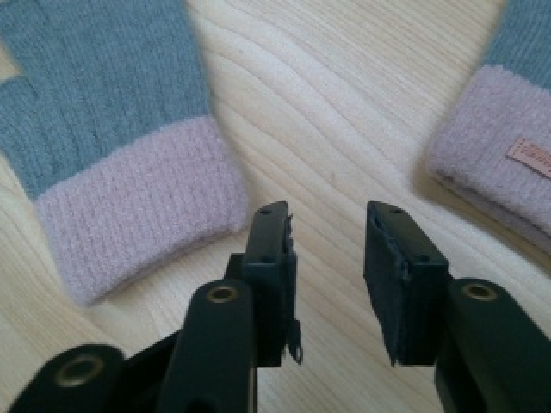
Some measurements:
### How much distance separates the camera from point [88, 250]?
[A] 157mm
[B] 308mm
A

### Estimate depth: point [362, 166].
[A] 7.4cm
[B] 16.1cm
B

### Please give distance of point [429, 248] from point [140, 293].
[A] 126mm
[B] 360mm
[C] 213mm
A

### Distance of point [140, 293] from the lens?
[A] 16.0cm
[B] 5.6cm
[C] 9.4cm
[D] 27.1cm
A

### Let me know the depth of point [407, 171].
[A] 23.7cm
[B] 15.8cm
B

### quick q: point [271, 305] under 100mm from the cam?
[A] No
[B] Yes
B

